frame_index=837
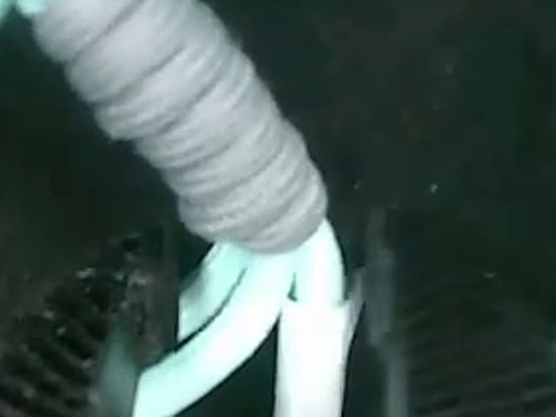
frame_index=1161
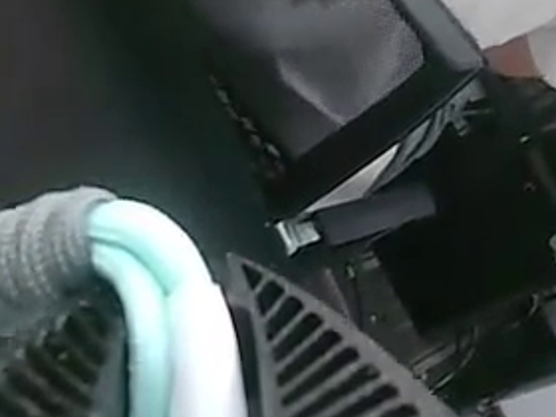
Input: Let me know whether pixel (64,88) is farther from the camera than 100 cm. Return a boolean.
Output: false
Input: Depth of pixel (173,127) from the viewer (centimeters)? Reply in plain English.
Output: It's roughly 62.0 cm from the lens.
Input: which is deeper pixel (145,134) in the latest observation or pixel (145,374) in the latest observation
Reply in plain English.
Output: pixel (145,134) in the latest observation
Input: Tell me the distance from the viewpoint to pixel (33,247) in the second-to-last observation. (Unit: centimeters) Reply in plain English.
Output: It's about 12.4 cm away.
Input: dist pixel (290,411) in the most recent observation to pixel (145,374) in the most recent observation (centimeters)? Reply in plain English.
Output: Around 2.1 cm.
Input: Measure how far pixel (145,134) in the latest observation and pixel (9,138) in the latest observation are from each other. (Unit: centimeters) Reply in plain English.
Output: Close to 10.5 cm.
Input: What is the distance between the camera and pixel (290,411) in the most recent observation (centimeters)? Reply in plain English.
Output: Pixel (290,411) in the most recent observation sits about 9.8 cm away.
